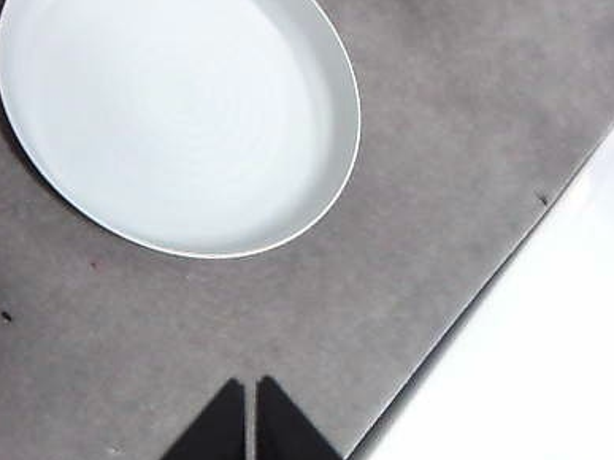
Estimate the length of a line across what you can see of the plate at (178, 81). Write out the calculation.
True span ≈ 18.7 cm
Edges: (7, 1), (349, 172)
Apparent span = sqrt((349 - 7)^2 + (172 - 1)^2) = 382 px
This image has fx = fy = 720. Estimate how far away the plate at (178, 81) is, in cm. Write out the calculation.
Distance from the camera = focal length * true span / apparent span = 720 * 18.7 / 382 = 35.2 cm
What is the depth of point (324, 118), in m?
0.396
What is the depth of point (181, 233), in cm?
34.3
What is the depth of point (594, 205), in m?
0.464
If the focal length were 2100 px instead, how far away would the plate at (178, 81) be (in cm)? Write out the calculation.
Distance from the camera = focal length * true span / apparent span = 2100 * 18.7 / 382 = 102.8 cm
